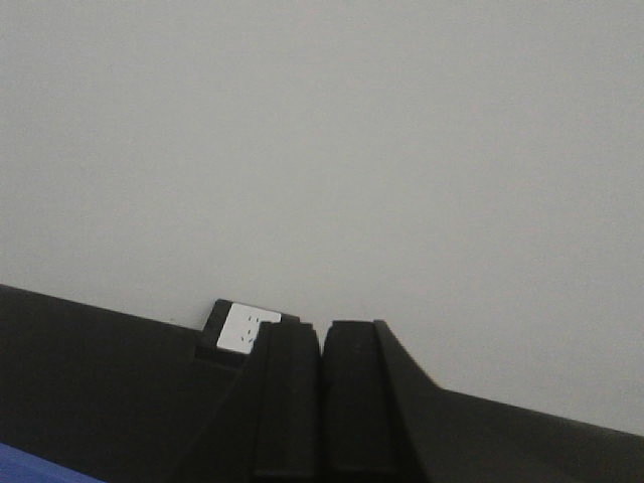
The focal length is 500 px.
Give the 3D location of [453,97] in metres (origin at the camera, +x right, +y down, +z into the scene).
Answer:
(0.205, -0.201, 0.780)

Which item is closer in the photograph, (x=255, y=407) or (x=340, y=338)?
(x=255, y=407)

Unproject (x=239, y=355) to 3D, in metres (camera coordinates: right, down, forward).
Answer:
(-0.129, 0.206, 0.792)

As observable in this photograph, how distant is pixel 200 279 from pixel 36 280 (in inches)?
11.61

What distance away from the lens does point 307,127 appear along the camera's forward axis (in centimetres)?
80.3

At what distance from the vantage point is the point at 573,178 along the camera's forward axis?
0.792 metres

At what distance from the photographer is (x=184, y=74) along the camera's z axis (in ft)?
2.624

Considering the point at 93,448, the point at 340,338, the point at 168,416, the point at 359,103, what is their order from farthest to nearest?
the point at 359,103 > the point at 168,416 > the point at 93,448 > the point at 340,338

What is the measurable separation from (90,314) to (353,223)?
475mm

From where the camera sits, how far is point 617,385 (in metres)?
0.855

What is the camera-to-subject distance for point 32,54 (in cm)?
81.0

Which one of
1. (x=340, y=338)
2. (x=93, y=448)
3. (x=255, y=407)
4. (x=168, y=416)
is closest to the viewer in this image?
(x=255, y=407)

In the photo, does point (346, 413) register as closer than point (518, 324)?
Yes

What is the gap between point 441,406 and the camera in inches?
3.37

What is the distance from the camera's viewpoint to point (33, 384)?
65.0cm

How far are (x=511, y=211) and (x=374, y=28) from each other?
36.2 centimetres

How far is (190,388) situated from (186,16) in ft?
1.851

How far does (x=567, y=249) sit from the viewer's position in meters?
0.814

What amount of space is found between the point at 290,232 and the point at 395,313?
0.749ft

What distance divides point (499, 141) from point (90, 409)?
0.693m

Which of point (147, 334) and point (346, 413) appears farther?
point (147, 334)

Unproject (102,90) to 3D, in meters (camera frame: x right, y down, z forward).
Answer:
(-0.355, -0.220, 0.813)

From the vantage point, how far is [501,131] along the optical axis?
0.784 m
